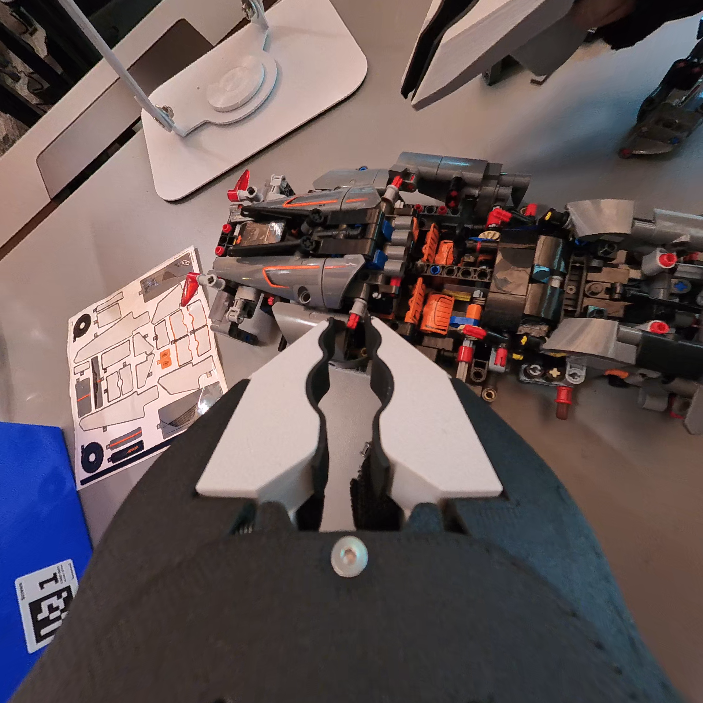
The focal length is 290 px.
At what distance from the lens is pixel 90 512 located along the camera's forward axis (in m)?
0.226

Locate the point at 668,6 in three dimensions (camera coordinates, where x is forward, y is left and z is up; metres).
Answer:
(0.118, -0.126, 0.138)

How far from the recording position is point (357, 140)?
238 millimetres

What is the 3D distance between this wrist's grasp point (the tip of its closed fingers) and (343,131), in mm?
191

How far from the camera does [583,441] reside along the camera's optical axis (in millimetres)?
152

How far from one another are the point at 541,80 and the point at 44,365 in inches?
18.60

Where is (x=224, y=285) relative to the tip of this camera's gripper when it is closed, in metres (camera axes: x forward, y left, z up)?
(0.026, 0.077, 0.024)

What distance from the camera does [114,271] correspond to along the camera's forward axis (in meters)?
0.284

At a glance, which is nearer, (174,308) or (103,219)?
(174,308)

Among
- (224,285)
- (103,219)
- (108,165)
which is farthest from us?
(108,165)

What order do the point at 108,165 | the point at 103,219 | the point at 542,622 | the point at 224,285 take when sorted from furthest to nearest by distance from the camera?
the point at 108,165
the point at 103,219
the point at 224,285
the point at 542,622

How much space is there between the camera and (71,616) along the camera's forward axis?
46 millimetres

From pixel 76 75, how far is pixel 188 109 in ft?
5.551

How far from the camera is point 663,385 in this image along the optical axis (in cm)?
12.3

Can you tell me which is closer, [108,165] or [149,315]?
[149,315]

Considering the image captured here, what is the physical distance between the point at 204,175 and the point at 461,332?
0.276 m

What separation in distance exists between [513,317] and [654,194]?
127mm

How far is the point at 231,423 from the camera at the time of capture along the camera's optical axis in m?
0.079

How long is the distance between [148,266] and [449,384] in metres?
0.297

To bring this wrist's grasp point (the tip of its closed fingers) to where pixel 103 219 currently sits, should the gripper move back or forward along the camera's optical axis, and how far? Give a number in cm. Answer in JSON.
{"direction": "forward", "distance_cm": 15.5}

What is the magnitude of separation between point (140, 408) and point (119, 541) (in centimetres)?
21.9

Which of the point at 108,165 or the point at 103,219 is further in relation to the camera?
the point at 108,165

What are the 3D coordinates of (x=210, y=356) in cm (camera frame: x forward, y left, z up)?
(22.9, 10.9, -0.4)

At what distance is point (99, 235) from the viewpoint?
303 mm

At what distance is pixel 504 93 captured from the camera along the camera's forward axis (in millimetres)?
211

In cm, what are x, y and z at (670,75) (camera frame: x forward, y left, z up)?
(16.4, -17.7, 15.3)

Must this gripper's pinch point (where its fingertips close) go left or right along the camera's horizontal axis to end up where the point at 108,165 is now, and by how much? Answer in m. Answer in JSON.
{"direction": "left", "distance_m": 0.270}
